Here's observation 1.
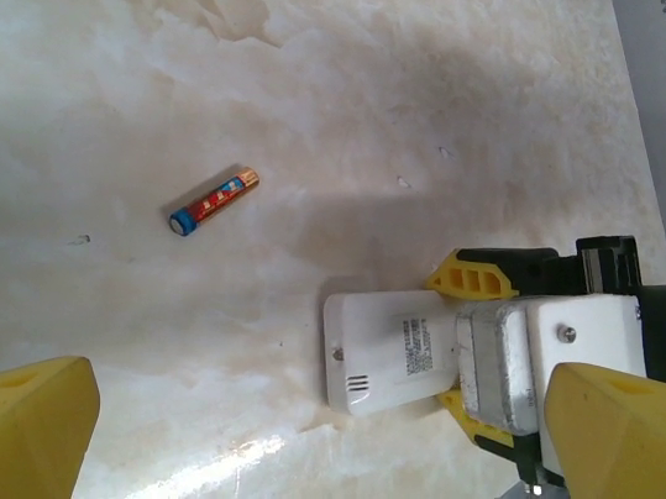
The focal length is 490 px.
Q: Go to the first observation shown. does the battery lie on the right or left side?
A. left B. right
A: A
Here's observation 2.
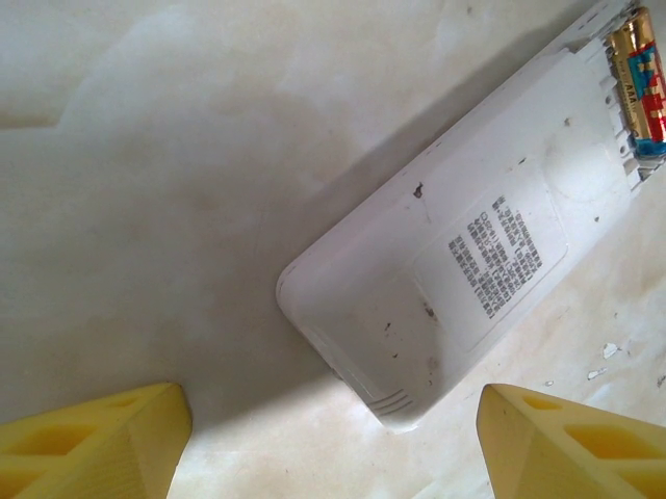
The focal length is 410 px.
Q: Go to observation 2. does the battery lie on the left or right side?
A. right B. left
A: A
